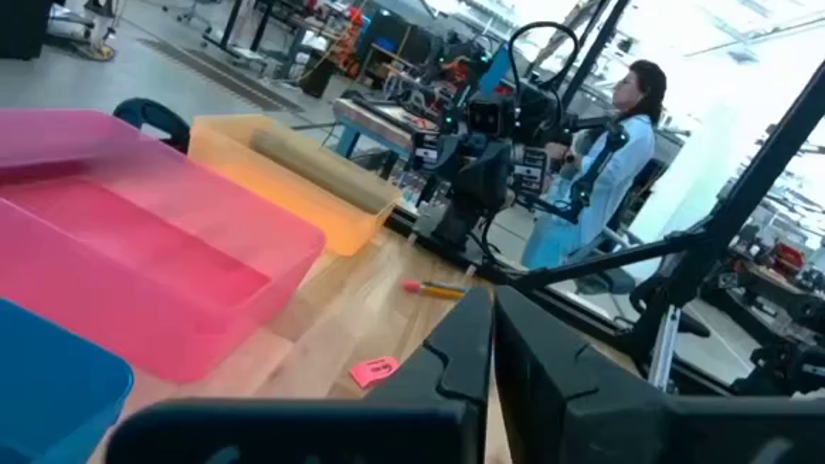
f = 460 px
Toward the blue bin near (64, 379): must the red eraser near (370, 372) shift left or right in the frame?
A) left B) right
A
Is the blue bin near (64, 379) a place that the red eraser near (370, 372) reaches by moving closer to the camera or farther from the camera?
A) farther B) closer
B
